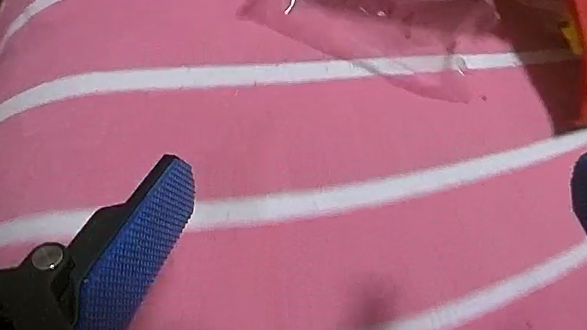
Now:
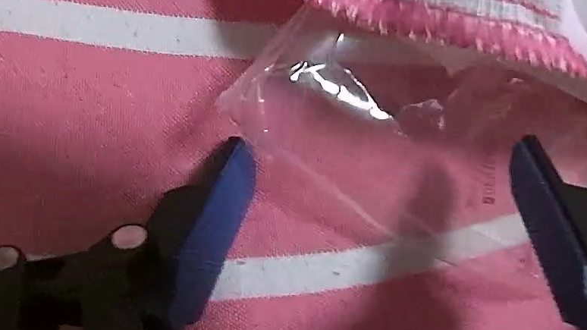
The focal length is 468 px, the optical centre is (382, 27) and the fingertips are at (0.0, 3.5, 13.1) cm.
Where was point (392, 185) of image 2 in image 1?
[353, 32]
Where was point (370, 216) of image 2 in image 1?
[343, 45]
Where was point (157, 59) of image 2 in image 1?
out of view
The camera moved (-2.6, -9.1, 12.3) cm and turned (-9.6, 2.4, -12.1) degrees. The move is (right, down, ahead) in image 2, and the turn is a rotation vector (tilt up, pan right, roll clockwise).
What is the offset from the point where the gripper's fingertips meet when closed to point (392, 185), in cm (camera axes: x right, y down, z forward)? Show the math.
In image 1: (353, 32)
Lens distortion: small
Corrected for the turn = (353, 32) rotated by (9.6, -2.4, 12.1) degrees = (341, -55)
Disparity in y = -55 - 185 = -240 px
Pixels from centre = -55 - 27 = -82 px
Depth = (focal length · move down - pixels from centre · move ahead) / disparity = (468 · (-9.1) - (-82) · 12.3) / (-240) = (-4258.8 - (-1008.6)) / (-240) = -3250.2 / (-240) = 13.5 cm
Right of the camera = (x - centre x) · depth / focal length = (392 - 382) · 13.5 / 468 = 0.3 cm
Down from the camera = (y - centre y) · depth / focal length = (185 - 27) · 13.5 / 468 = 4.6 cm
Offset = (right, down, depth) - fingertips = (0.3, 4.6, 13.5) - (0.0, 3.5, 13.1) = (0.3, 1.1, 0.4) cm
Would the fingertips close on that exact spot? maybe
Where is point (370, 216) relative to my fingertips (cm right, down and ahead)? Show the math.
In image 1: (343, 45)
Lens distortion: small
Corrected for the turn = (343, 45) rotated by (9.6, -2.4, 12.1) degrees = (328, -44)
Disparity in y = -44 - 216 = -260 px
Pixels from centre = -44 - 27 = -71 px
Depth = (focal length · move down - pixels from centre · move ahead) / disparity = (468 · (-9.1) - (-71) · 12.3) / (-260) = (-4258.8 - (-873.3)) / (-260) = -3385.5 / (-260) = 13.0 cm
Right of the camera ≈ -0.4 cm
Down from the camera ≈ 5.6 cm
Offset = (right, down, depth) - fingertips = (-0.4, 5.6, 13.0) - (0.0, 3.5, 13.1) = (-0.4, 2.1, -0.1) cm
Would the fingertips close on that exact spot? no
